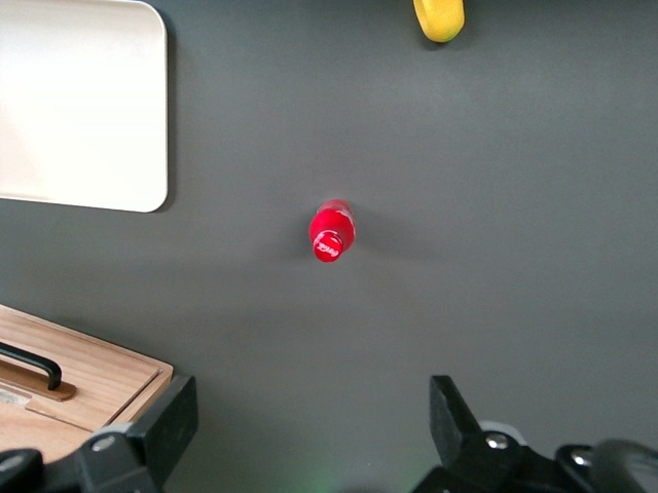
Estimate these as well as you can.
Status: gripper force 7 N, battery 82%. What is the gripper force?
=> The gripper force is 7 N.
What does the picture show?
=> A small red bottle sits on a grey surface, with a pale tray, a wooden box with a black handle, a yellow object and black gripper parts around the edges.
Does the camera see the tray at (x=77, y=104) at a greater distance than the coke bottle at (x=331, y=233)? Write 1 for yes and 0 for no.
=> 1
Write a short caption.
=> A red bottle on a grey table in front of a robot gripper.
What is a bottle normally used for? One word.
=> Drinking
